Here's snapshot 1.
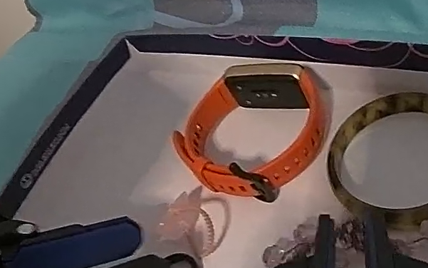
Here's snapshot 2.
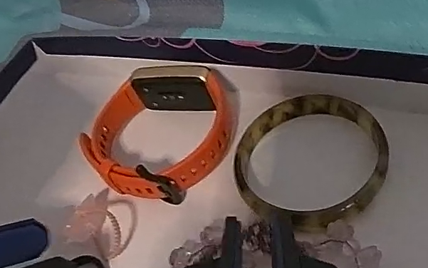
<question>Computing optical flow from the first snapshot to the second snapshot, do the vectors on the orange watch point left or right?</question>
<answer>Left</answer>
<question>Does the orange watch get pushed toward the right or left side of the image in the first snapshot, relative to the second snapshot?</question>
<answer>Right</answer>
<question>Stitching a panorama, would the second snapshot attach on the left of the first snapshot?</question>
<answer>No</answer>
